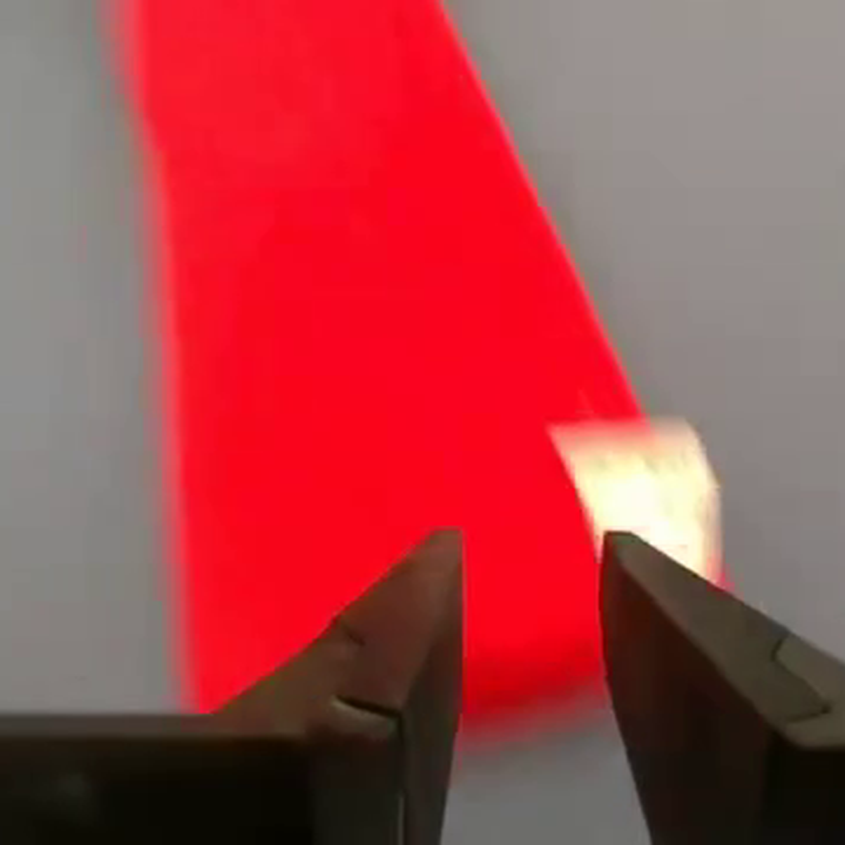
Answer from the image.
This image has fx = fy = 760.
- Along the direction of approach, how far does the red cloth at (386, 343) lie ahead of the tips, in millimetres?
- Estimated 113 millimetres.
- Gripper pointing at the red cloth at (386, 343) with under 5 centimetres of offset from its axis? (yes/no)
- Yes
